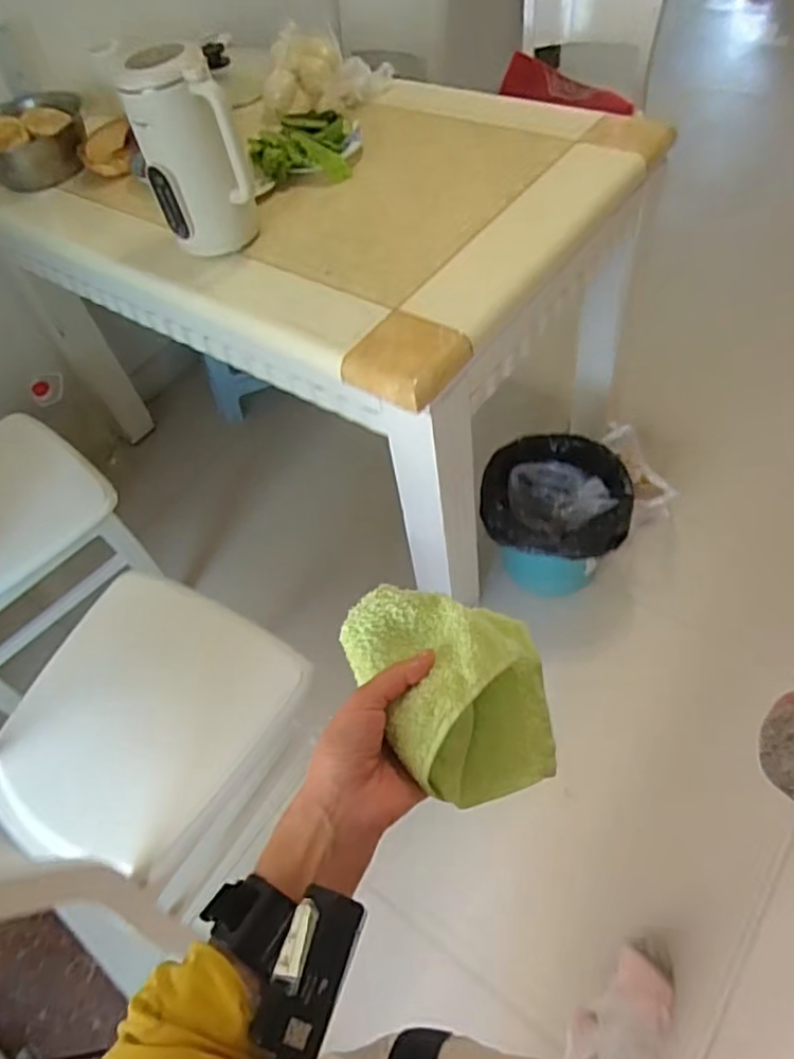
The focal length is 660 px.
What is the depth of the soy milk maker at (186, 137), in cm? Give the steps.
Edges: (152, 45), (226, 256)
Physical size ≈ 34.6 cm
Size in the image = √((226 - 152)² + (256 - 45)²) = 224 px
Depth = focal length · physical size / size in the image = 660 · 34.6 / 224 = 101.9 cm
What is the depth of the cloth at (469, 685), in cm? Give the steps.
Edges: (387, 584), (481, 805)
Physical size ≈ 16.3 cm
Size in the image = √((481 - 387)² + (805 - 584)²) = 240 px
Depth = focal length · physical size / size in the image = 660 · 16.3 / 240 = 44.8 cm
